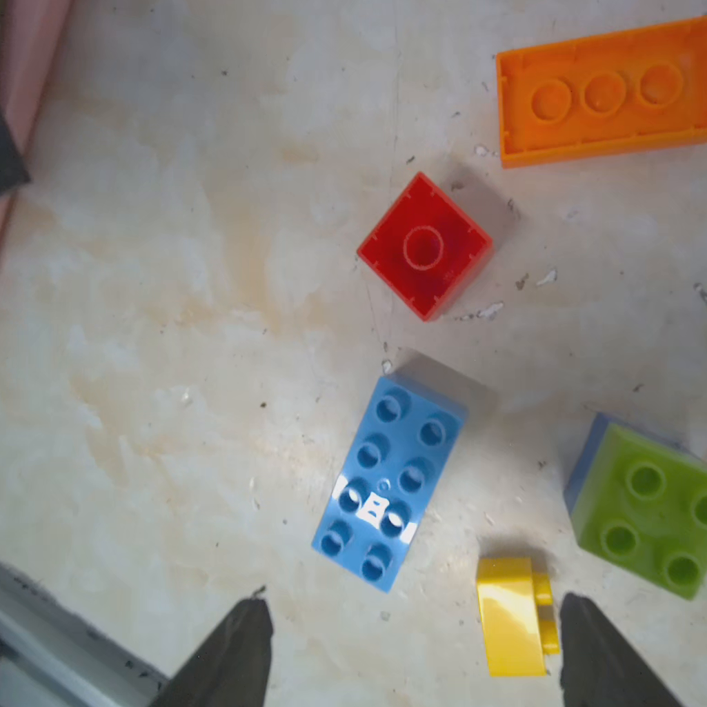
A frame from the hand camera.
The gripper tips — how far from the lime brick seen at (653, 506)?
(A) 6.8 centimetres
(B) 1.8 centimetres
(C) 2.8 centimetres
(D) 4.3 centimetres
A
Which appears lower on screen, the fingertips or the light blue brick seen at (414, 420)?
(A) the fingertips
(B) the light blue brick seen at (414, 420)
A
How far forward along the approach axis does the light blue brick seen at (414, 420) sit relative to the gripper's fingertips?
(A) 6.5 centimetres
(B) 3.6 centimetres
A
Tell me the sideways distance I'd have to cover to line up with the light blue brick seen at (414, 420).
0.2 centimetres left.
